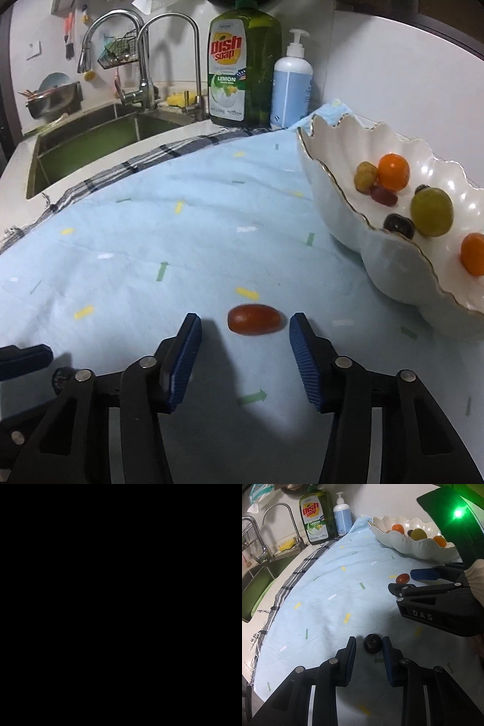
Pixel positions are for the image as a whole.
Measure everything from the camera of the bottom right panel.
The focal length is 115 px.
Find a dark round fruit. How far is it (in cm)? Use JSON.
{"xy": [372, 645], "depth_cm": 11.9}
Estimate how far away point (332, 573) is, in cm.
21.1
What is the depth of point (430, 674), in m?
0.061
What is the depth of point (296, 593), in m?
0.185
